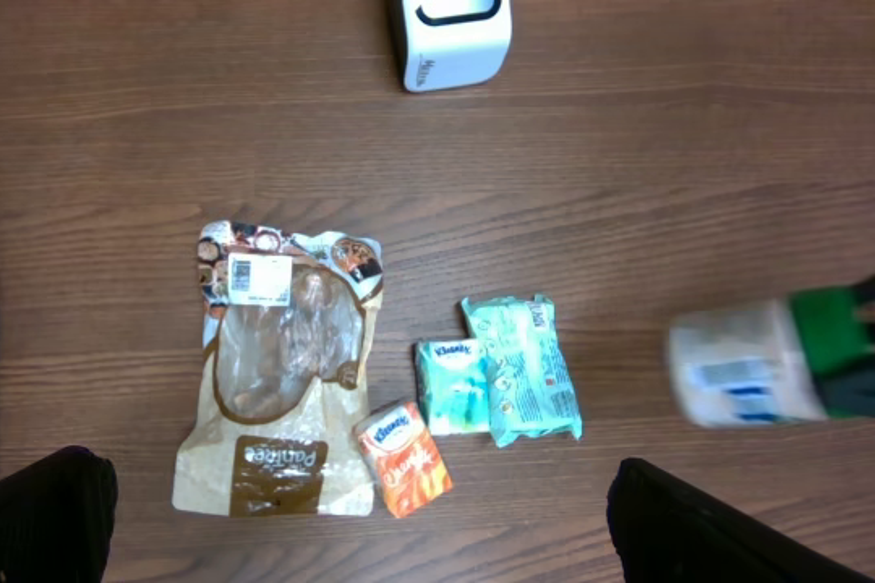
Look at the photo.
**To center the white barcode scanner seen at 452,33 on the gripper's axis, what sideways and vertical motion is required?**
7.3 cm to the right, 7.5 cm up

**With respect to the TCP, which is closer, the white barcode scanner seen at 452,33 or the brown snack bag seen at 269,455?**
The brown snack bag

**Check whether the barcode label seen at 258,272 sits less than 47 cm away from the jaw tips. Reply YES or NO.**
YES

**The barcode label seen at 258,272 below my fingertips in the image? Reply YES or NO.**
NO

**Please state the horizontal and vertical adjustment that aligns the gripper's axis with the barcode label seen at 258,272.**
8.0 cm to the left, 9.4 cm down

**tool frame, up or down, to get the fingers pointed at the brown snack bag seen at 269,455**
Down

